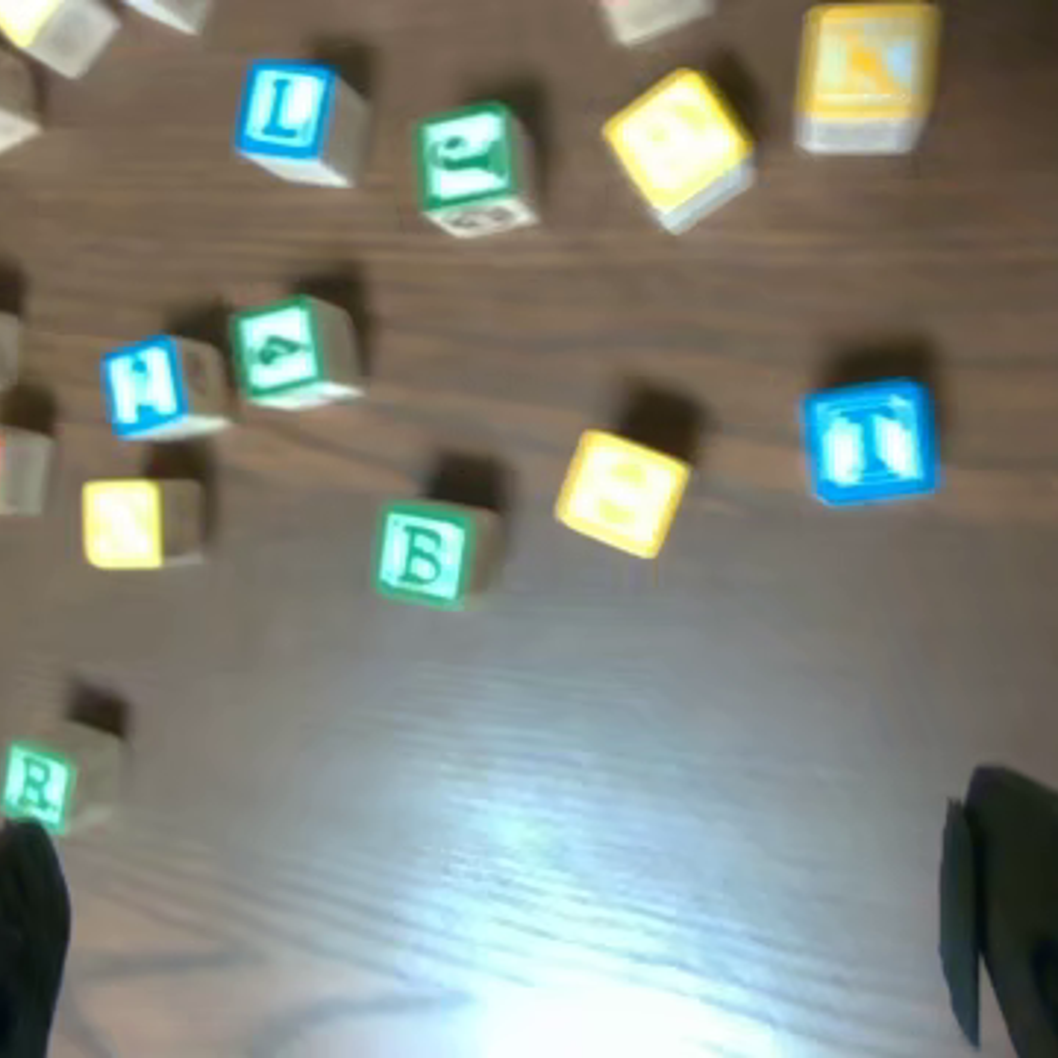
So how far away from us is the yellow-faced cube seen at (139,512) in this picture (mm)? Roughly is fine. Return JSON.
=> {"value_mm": 334}
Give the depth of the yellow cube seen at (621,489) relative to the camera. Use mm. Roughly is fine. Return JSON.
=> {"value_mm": 284}
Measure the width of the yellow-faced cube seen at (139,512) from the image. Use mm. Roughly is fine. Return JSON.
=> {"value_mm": 40}
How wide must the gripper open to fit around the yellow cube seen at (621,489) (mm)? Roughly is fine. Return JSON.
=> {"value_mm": 34}
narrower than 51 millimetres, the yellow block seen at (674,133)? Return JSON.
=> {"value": true}
